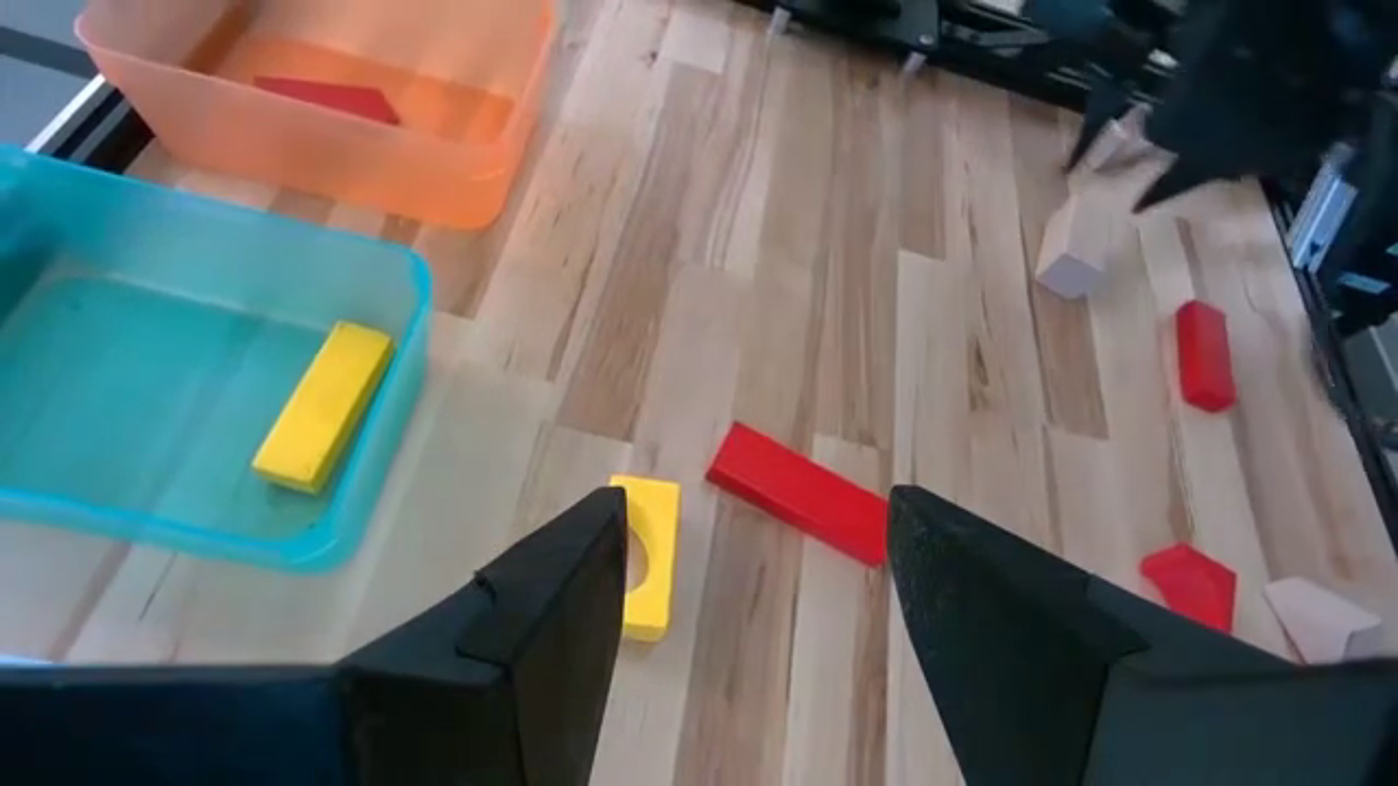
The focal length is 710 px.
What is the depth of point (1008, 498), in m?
0.368
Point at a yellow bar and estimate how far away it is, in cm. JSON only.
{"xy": [298, 455], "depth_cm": 28.1}
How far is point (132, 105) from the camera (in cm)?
32.0
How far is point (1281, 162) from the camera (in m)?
0.321
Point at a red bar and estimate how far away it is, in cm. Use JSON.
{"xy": [759, 470], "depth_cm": 32.8}
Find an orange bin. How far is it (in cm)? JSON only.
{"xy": [448, 55], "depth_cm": 41.8}
